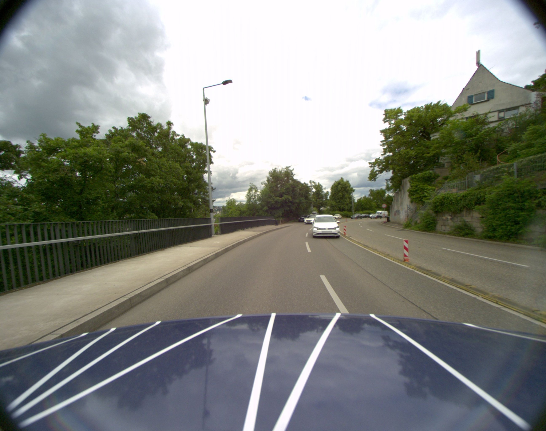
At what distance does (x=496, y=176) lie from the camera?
9.82m

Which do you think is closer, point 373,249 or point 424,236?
point 373,249

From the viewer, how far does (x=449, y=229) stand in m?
12.6

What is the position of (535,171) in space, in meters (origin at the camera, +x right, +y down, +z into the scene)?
(11.24, -1.97, 8.23)

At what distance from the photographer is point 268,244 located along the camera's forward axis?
11040mm

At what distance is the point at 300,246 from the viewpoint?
10.7 m

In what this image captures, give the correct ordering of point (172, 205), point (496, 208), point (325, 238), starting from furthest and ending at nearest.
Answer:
point (172, 205) > point (325, 238) > point (496, 208)

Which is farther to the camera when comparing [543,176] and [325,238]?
[325,238]

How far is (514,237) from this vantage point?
8.58m

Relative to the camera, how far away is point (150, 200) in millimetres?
10938

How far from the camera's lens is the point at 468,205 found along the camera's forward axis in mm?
10835

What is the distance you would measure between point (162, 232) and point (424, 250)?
11.6 metres

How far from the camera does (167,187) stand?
11.8m

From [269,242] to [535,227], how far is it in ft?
38.9

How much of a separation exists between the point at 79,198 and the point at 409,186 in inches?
1058

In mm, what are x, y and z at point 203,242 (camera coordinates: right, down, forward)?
(-4101, 1442, 11119)

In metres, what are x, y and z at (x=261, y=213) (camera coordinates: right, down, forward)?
(-2.13, -0.65, 32.71)

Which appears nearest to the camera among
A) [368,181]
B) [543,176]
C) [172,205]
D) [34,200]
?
[34,200]

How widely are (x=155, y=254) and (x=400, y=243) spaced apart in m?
12.8

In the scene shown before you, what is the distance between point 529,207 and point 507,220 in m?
0.86

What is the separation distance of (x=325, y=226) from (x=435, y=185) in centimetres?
1425

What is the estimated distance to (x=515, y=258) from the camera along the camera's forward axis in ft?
23.1

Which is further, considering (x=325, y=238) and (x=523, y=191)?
(x=325, y=238)
